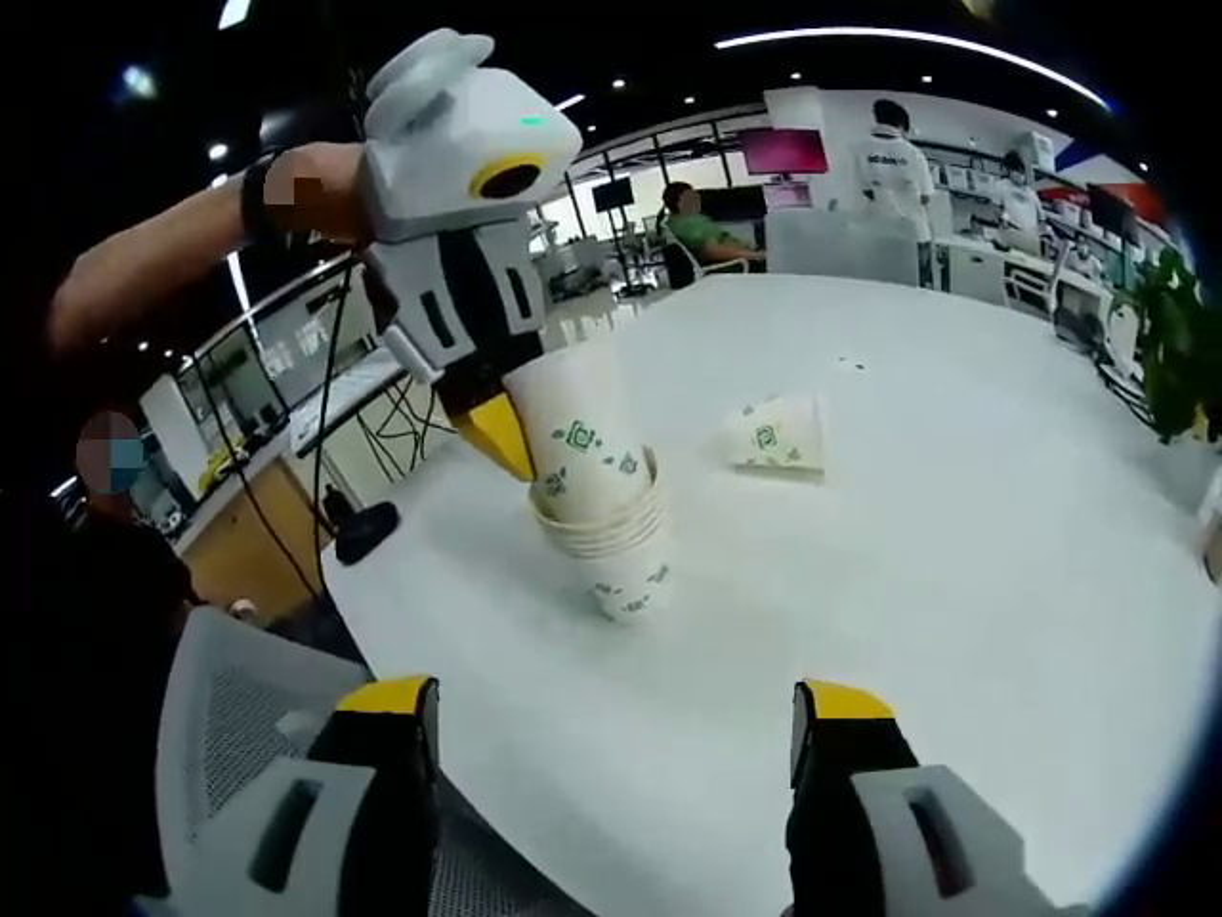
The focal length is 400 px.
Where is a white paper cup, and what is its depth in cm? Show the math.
Pixel: (566, 392)
Opposite edges: (555, 352), (603, 518)
Size in the image = √((603 - 555)² + (518 - 352)²) = 173 px
Physical size ≈ 8.2 cm
Distance from the camera = focal length × physical size / size in the image = 400 × 8.2 / 173 = 19.0 cm
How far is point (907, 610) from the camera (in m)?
0.201
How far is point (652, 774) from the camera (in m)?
0.177
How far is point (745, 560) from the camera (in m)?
0.276
